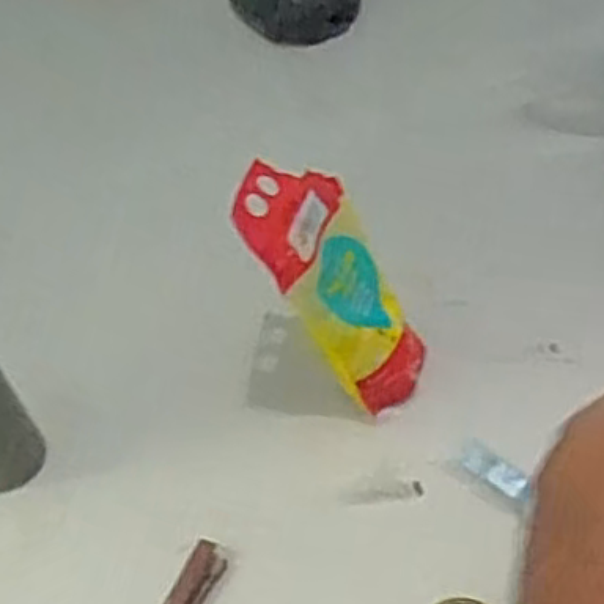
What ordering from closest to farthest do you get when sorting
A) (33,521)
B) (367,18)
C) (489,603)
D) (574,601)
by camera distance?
1. (574,601)
2. (489,603)
3. (33,521)
4. (367,18)

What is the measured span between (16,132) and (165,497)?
49.9 centimetres

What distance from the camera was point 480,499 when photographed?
2.785 feet

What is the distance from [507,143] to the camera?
116.2cm

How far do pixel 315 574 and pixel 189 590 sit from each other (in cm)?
10.5

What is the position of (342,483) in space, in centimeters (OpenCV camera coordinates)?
(3.6, 16.1, 87.7)

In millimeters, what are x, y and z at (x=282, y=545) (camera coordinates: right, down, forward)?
(-16, 207, 845)

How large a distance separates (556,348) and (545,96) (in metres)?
0.335

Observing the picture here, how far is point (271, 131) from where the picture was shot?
1.454 meters

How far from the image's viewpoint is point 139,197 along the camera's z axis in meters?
1.143

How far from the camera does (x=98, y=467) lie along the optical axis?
0.895 m

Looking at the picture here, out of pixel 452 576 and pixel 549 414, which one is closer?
pixel 452 576

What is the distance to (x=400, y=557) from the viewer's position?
2.726 ft

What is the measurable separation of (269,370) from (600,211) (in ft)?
1.581

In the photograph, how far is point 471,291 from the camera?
1.439 meters

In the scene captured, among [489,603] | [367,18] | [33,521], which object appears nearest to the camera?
[489,603]

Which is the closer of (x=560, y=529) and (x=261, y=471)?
(x=560, y=529)

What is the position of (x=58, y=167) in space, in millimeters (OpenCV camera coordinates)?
(-278, -155, 1144)

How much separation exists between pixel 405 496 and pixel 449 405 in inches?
4.39

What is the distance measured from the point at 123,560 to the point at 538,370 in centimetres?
41.8

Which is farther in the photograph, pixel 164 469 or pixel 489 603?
pixel 164 469

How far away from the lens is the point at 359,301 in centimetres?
86.1

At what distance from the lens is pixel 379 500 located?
0.868 m
